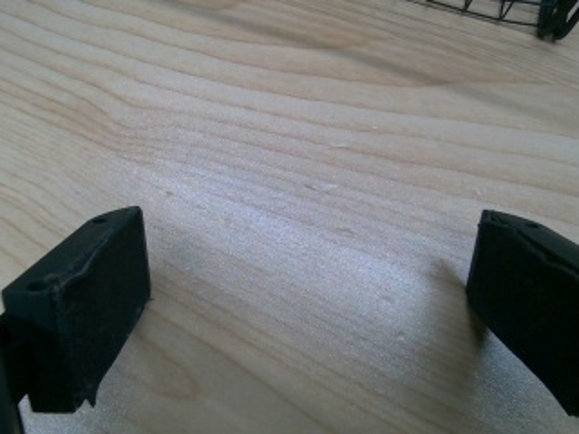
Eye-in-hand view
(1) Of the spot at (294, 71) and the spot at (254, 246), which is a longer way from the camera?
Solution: The spot at (294, 71).
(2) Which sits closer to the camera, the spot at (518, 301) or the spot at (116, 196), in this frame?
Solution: The spot at (518, 301).
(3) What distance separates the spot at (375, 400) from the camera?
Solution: 90 mm.
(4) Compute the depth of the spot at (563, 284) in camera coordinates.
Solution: 66 mm.
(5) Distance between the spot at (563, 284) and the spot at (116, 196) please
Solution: 106 mm.
